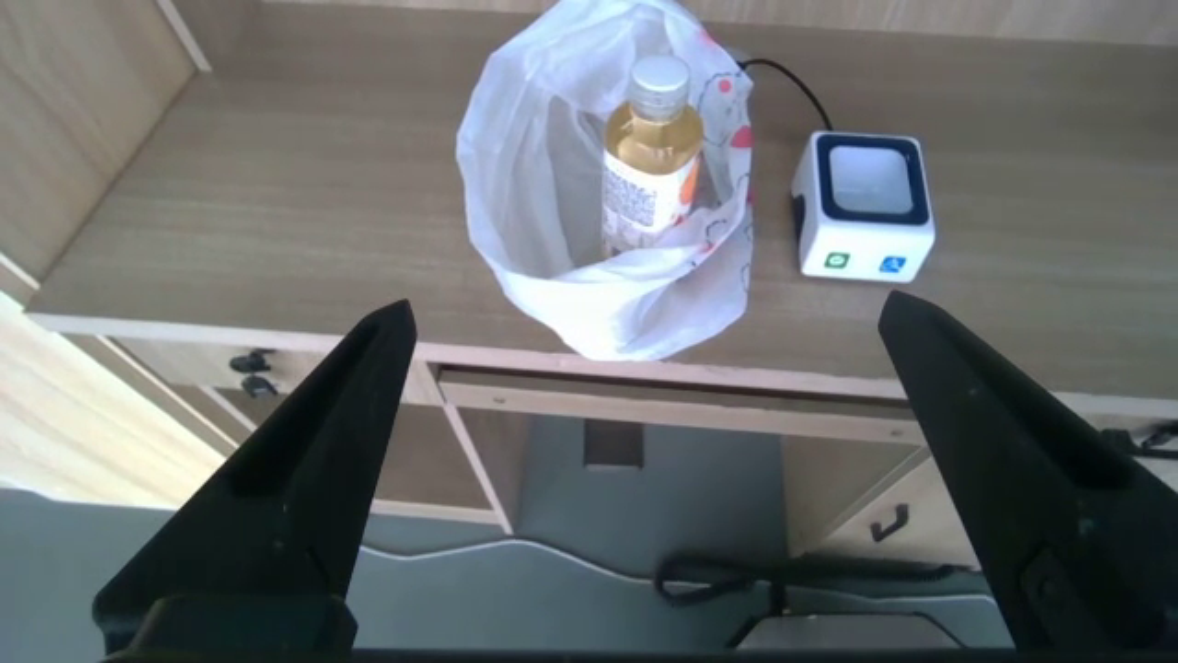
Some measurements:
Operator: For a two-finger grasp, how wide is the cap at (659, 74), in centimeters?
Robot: Approx. 3.5 centimeters
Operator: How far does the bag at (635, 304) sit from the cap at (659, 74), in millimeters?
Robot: Approx. 149 millimeters
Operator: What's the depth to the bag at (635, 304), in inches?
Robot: Approx. 17.0 inches
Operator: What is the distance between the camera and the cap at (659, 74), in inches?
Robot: Approx. 14.9 inches
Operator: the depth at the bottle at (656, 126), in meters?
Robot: Approx. 0.394 meters
